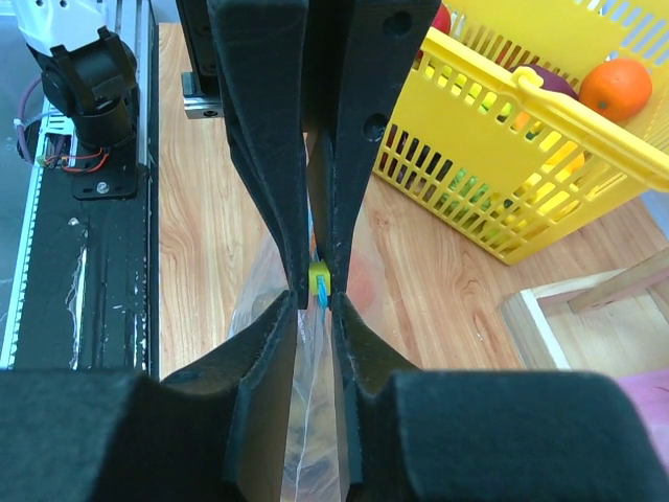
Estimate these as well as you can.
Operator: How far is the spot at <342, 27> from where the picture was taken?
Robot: Somewhere near 100 mm.
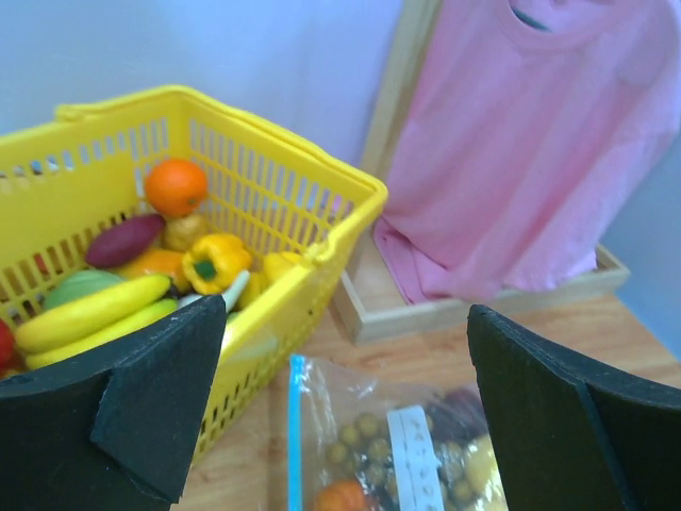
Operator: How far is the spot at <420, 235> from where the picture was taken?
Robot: Somewhere near 695 mm.
